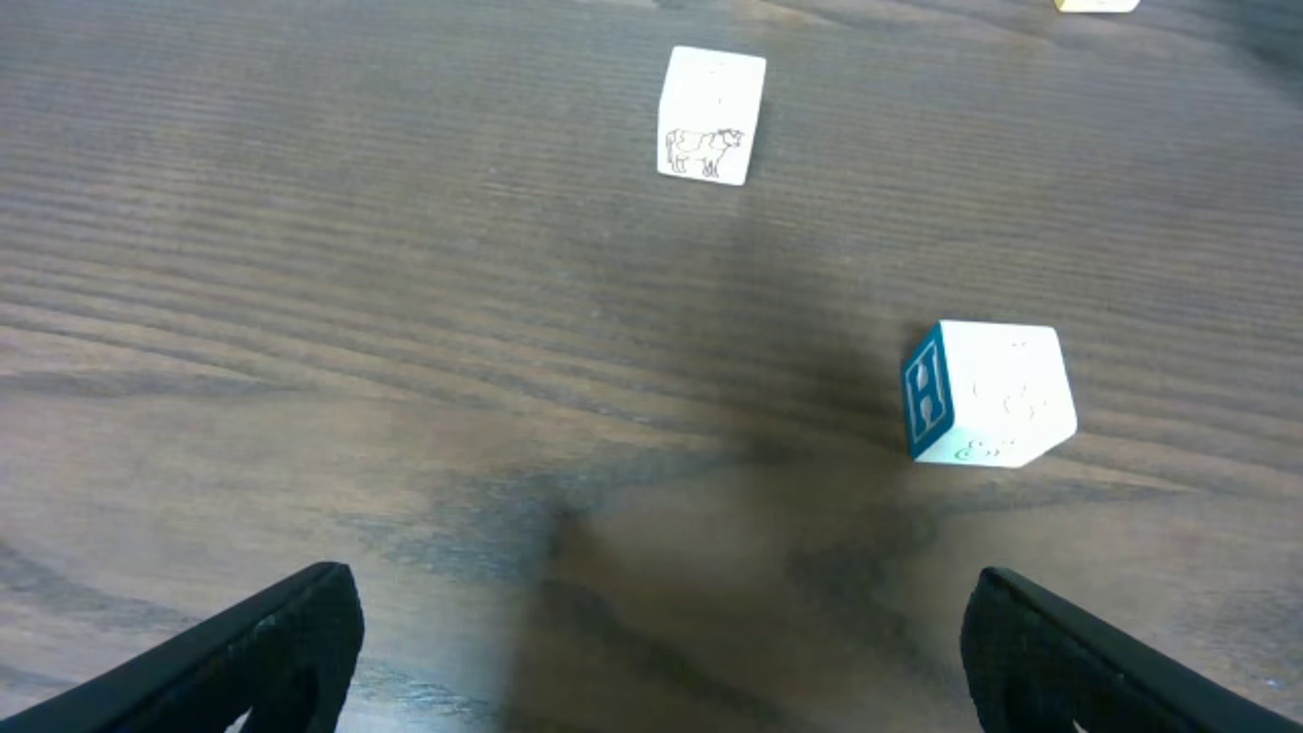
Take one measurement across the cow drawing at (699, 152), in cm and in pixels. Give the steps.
Real span ≈ 2.0 cm
Edge pixels: (666, 152), (725, 152)
Span in the image = 725 − 666 = 59 px
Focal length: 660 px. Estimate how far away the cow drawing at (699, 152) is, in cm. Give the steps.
Depth = focal length × real span ÷ span in the image = 660 × 2.0 ÷ 59 = 22.4 cm
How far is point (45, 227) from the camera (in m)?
0.215
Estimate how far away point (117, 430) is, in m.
0.187
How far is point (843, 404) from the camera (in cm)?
19.6
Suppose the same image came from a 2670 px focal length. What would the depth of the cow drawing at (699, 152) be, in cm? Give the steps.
Depth = focal length × real span ÷ span in the image = 2670 × 2.0 ÷ 59 = 90.5 cm
